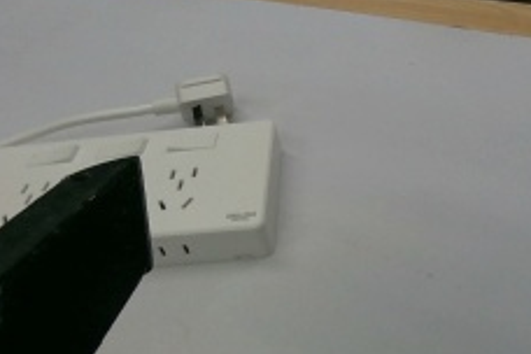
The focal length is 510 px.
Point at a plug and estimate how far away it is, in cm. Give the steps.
Location: (203, 96)
Endpoints: (181, 103), (231, 97)
Size in the image = sqrt((231 - 181)**2 + (103 - 97)**2) = 50 px
Actual size ~ 3.3 cm
Depth = focal length * actual size / size in the image = 510 * 3.3 / 50 = 33.7 cm
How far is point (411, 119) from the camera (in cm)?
33.7
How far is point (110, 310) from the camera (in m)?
0.08
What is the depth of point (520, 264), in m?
0.24
